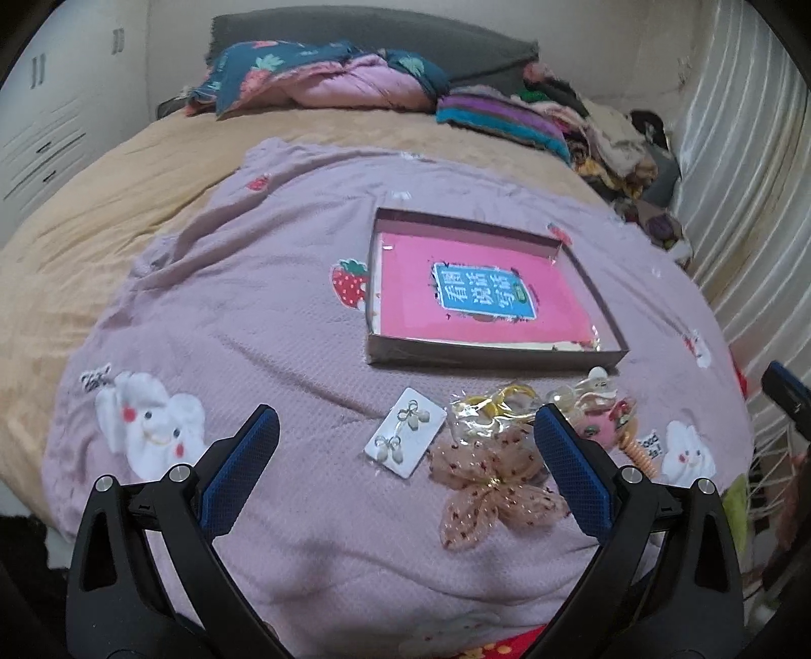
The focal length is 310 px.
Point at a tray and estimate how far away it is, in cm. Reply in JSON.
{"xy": [487, 350], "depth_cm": 26.7}
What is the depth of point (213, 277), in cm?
31.0
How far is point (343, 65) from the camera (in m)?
0.93
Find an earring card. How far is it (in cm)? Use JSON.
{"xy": [406, 439], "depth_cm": 22.6}
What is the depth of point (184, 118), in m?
0.90
